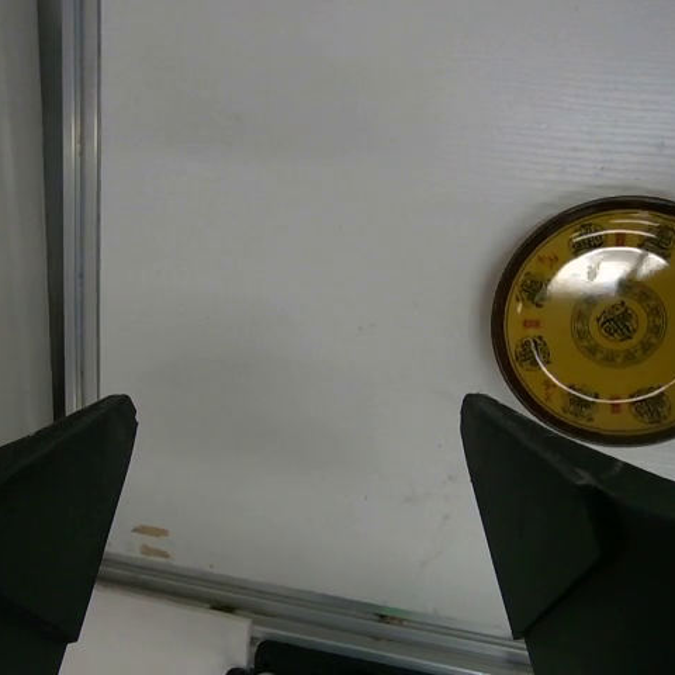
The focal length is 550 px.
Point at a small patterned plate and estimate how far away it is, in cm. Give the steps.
Location: (627, 305)
Edges: (625, 197), (625, 445)
Size in the image = 445 - 197 = 248 px
Physical size: about 15.3 cm
Depth = focal length * physical size / size in the image = 550 * 15.3 / 248 = 33.9 cm
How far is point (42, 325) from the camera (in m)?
0.470
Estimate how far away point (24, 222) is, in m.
0.445
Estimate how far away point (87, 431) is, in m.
0.122
